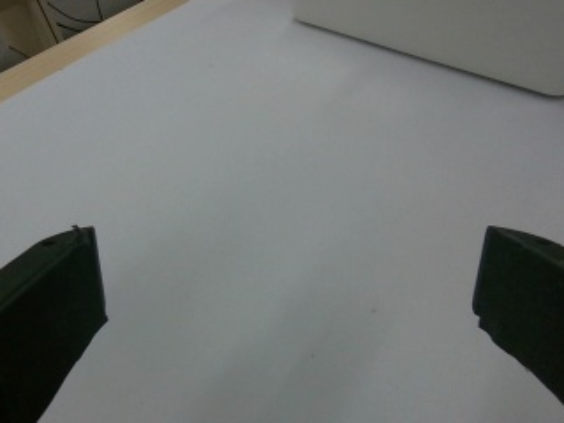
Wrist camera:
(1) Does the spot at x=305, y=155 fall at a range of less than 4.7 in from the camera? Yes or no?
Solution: No
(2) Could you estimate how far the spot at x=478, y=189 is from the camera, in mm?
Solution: 252 mm
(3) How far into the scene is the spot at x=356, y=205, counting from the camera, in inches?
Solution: 9.6 in
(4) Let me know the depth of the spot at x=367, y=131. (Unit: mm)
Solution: 291 mm
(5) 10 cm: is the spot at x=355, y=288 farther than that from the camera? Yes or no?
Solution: Yes
